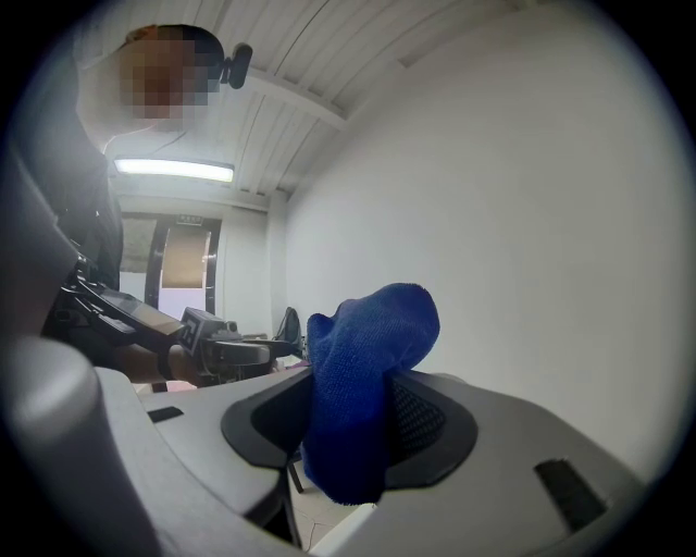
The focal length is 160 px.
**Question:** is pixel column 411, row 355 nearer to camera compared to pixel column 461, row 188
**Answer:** Yes.

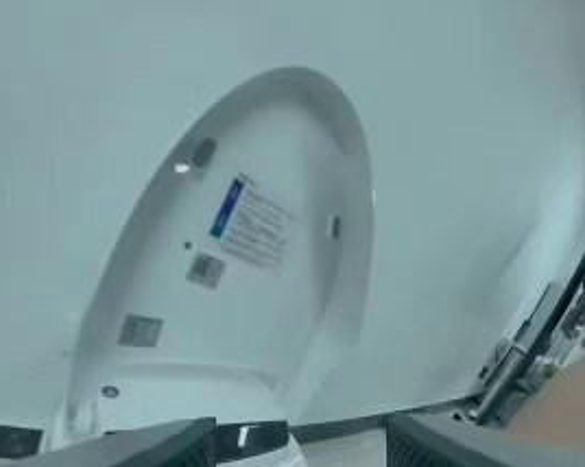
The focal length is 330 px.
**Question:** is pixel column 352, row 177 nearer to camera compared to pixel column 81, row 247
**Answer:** No.

